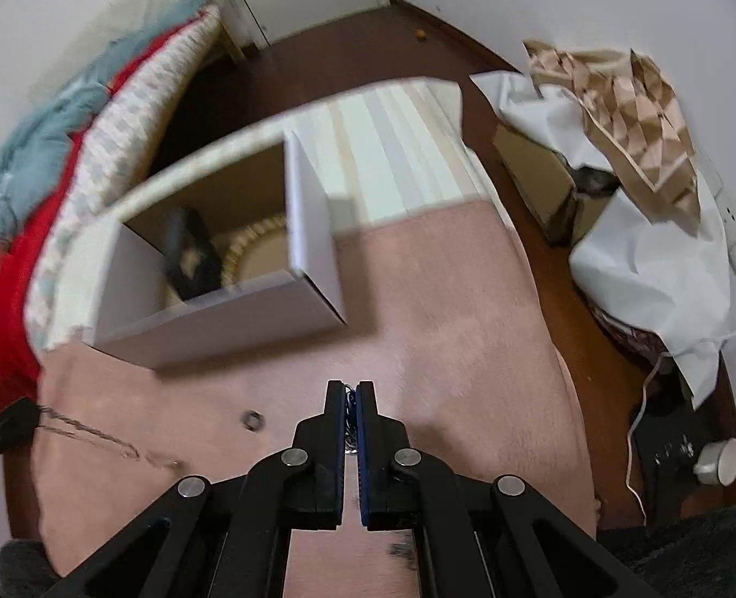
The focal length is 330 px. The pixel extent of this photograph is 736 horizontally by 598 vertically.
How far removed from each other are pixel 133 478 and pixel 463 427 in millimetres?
253

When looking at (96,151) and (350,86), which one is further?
(350,86)

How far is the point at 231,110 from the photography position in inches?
49.39

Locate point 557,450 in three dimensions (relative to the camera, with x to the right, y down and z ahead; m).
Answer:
(0.104, 0.081, 0.146)

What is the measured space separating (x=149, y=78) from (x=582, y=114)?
112.6 cm

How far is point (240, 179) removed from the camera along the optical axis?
0.728 ft

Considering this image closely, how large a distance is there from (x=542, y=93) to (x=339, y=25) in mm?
1623

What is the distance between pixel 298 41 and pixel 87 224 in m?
1.79

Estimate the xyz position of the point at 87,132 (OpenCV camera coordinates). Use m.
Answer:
(-0.686, -0.422, 0.524)

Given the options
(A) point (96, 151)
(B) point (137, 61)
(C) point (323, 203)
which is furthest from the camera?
(B) point (137, 61)

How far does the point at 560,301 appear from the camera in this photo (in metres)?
0.59

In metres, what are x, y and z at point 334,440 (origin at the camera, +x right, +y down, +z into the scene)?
(-0.008, 0.033, 0.073)

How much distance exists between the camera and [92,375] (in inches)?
9.67

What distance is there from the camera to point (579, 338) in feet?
1.81

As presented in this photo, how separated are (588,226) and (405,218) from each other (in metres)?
0.47

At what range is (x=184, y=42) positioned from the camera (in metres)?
0.83

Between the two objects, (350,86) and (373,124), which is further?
(350,86)

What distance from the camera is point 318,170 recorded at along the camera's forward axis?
0.27 metres

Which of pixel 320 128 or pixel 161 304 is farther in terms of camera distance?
pixel 320 128

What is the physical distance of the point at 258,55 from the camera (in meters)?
1.56

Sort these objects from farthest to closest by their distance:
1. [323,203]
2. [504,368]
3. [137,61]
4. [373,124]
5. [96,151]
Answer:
[137,61]
[96,151]
[373,124]
[323,203]
[504,368]

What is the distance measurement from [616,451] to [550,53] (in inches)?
32.76

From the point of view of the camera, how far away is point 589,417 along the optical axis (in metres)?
0.48
